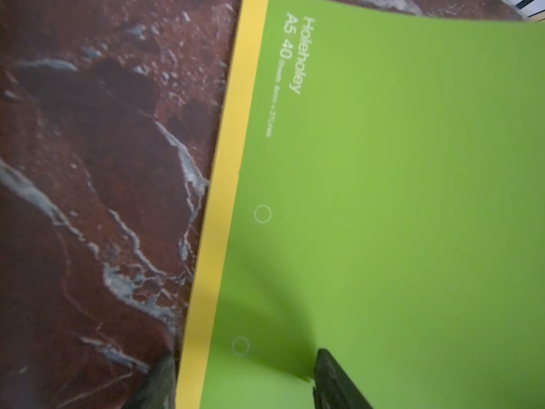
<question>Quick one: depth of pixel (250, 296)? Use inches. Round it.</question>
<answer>~4 in</answer>
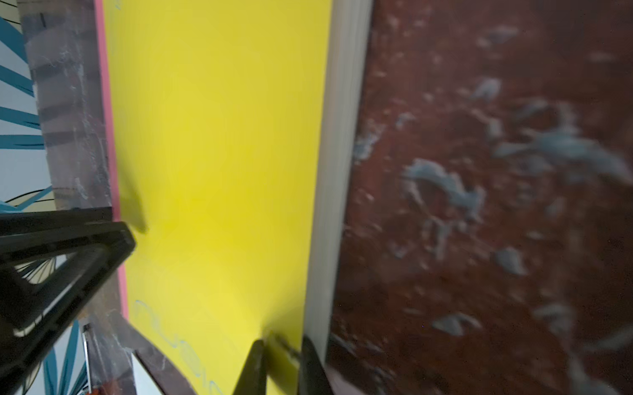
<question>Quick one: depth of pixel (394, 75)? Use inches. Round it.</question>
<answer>~3 in</answer>
